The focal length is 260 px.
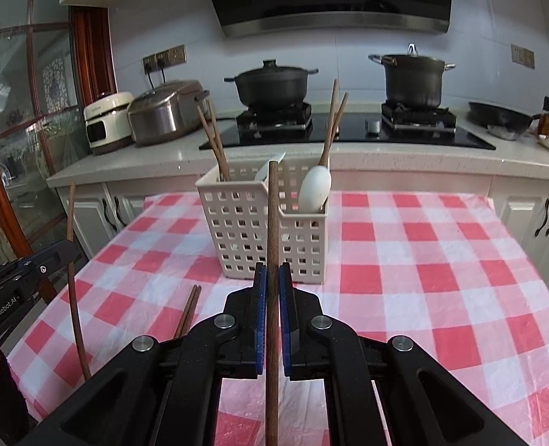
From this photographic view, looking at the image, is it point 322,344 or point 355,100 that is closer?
point 322,344

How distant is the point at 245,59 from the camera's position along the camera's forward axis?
95.3 cm

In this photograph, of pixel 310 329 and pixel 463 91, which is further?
pixel 463 91

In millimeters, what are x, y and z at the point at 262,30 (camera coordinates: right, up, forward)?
(-44, 743, 806)

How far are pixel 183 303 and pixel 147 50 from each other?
4.224 ft

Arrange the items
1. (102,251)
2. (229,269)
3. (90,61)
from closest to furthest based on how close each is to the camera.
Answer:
1. (229,269)
2. (102,251)
3. (90,61)

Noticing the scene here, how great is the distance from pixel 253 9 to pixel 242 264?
3.030ft

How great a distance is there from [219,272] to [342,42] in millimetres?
993

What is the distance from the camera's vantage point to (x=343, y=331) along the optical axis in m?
0.072

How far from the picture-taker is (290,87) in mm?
683

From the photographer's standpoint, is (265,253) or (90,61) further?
(90,61)

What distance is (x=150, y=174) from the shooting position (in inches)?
25.08

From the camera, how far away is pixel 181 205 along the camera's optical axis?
23.46 inches

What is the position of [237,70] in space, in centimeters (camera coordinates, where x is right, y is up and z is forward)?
(-16.0, 66.5, 98.7)

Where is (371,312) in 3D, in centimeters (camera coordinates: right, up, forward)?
(11.5, -10.7, 28.1)

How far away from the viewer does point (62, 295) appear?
340 mm

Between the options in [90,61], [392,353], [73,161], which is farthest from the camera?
[73,161]

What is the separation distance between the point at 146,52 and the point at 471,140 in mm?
1427

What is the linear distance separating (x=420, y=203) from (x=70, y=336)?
26.32 inches

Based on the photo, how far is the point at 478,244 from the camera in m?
0.338

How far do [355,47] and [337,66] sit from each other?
0.118 m

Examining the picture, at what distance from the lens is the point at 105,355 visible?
0.246 m

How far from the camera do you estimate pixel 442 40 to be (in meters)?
0.712
